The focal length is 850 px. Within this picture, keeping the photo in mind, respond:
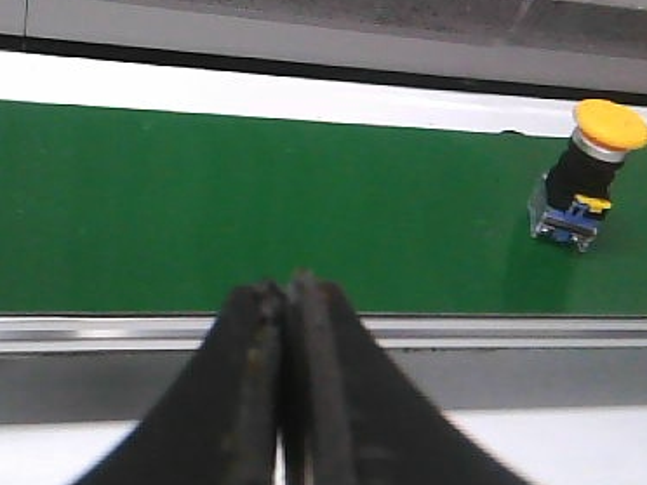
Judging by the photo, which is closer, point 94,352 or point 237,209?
point 94,352

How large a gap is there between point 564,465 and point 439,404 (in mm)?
66

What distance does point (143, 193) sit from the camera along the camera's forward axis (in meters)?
0.414

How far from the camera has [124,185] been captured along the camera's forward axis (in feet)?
1.364

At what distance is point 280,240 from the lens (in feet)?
1.355

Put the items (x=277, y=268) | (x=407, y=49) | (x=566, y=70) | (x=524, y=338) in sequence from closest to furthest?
(x=277, y=268)
(x=524, y=338)
(x=407, y=49)
(x=566, y=70)

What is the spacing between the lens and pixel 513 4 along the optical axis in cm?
65.0

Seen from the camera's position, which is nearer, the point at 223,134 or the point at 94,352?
the point at 94,352

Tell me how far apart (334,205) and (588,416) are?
176 mm

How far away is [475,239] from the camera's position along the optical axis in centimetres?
44.8

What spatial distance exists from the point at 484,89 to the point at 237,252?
0.387 m

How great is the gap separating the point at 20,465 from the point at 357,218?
0.194 metres

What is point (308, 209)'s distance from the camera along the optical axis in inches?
17.14

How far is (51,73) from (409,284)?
319 mm

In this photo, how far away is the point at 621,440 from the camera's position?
46.9 cm

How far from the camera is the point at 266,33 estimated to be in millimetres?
635

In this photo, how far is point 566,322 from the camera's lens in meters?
0.423

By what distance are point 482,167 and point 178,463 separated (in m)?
0.442

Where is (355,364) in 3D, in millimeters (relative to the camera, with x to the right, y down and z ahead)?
(3, 13, 96)

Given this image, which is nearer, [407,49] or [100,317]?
[100,317]

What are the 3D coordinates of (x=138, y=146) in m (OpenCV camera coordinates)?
(-0.097, -0.050, 0.440)

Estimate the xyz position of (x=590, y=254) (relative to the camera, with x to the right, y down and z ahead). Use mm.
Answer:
(139, 5, 461)

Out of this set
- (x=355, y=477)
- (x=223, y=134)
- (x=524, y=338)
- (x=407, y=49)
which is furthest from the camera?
(x=407, y=49)
